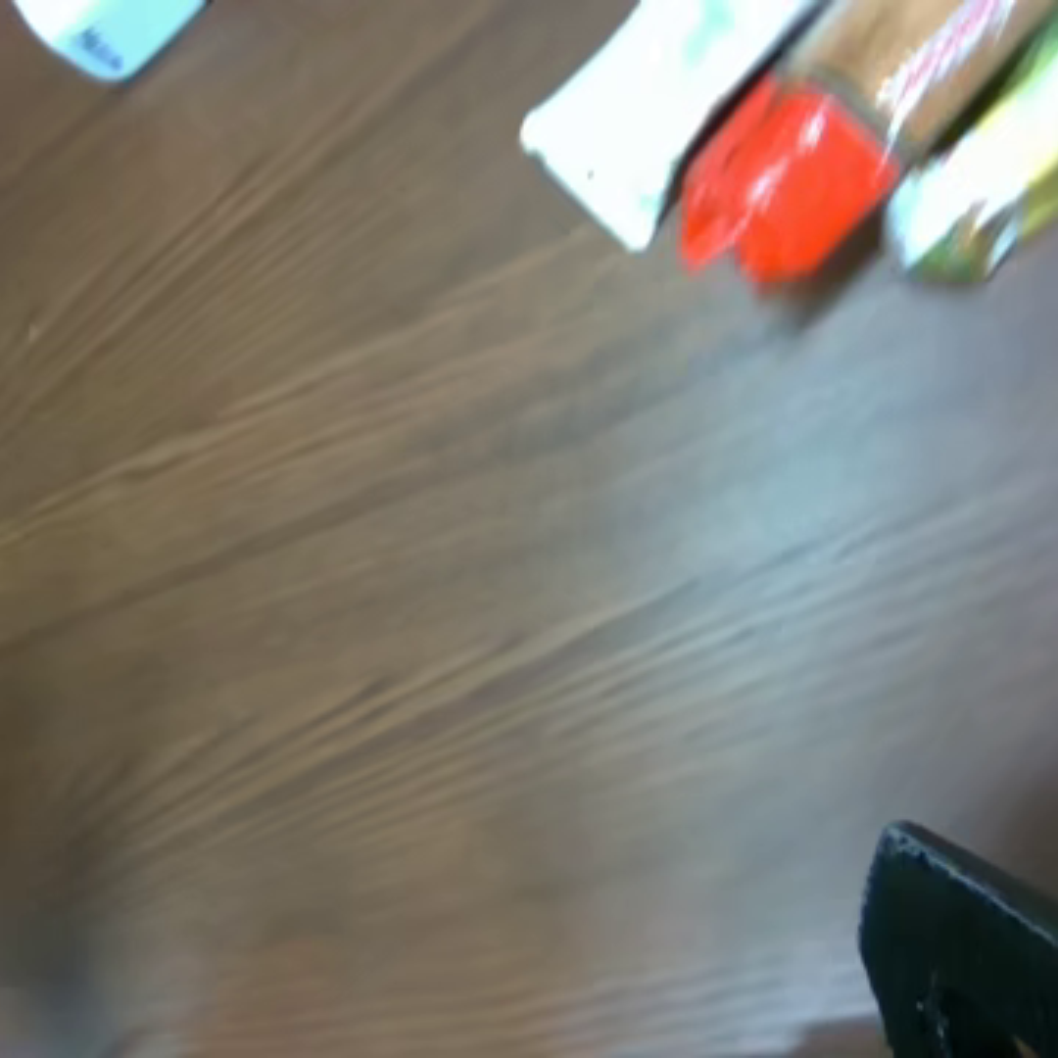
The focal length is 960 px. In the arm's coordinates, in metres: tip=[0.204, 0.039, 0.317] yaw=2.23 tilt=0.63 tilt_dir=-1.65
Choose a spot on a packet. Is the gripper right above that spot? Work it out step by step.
Packet: pixel (847, 116)
Spot straight below the gripper: (785, 598)
Gap right in the picture ≈ 0.025 m
Gap up in the picture ≈ 0.168 m
Picture right, in the arm's axes = (cos(yaw), sin(yaw)) = (cos(2.23), sin(2.23)) = (-0.612, 0.790)
Picture up, in the arm's axes = (-sin(yaw), cos(yaw)) = (-0.790, -0.612)
Move = gap right × picture right + gap up × picture up = 0.025 × (-0.612, 0.790) + 0.168 × (-0.790, -0.612) = (-0.148, -0.083) m
Target = tip + move = (0.204, 0.039) + (-0.148, -0.083) = (0.056, -0.044) m
Length of the move = √((-0.148)² + (-0.083)²) = 0.170 m
Lined up (within 0.02 m)? 0.170 ≥ 0.02, so no
